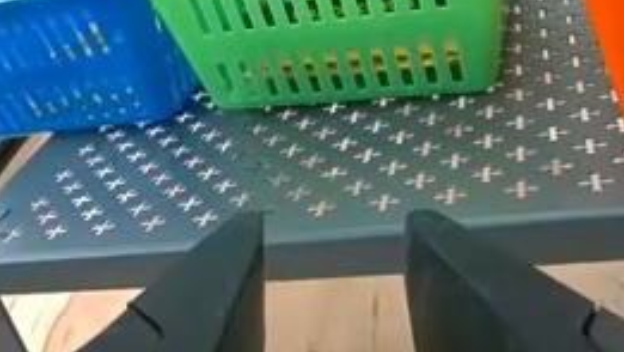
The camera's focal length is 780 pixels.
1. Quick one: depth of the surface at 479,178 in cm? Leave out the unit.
19
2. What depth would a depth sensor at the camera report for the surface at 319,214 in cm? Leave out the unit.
19
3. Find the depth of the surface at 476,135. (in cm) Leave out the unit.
21
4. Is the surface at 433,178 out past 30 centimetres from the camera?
Nope
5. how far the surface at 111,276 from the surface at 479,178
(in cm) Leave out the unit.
10
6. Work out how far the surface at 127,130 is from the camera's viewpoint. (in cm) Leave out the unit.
27
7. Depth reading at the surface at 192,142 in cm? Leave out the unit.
24
